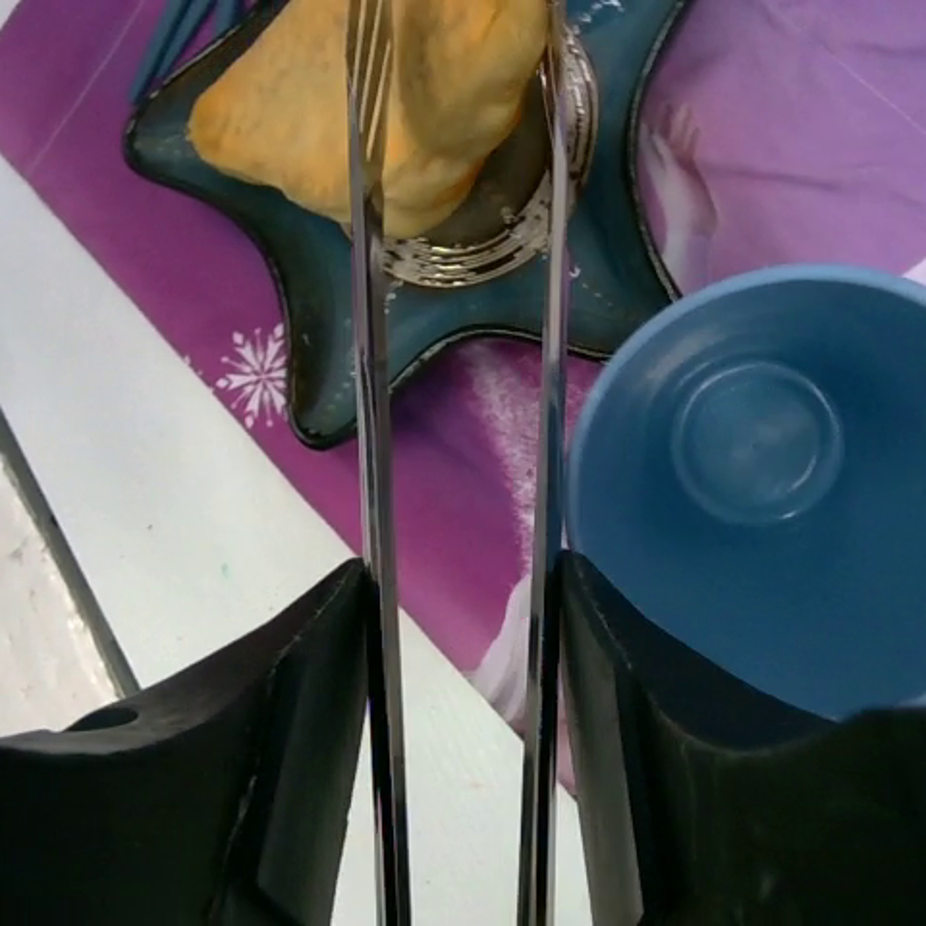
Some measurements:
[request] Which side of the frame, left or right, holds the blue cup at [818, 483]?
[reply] right
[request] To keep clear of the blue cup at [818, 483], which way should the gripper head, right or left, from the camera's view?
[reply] left
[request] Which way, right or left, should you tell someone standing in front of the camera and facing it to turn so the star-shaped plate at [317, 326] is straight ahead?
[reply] right
